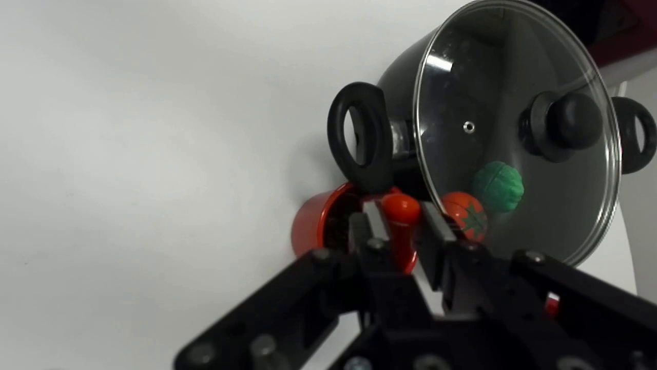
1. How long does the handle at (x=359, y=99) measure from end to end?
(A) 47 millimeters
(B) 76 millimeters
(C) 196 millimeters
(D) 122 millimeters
B
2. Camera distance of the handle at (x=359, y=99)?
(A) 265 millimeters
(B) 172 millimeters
A
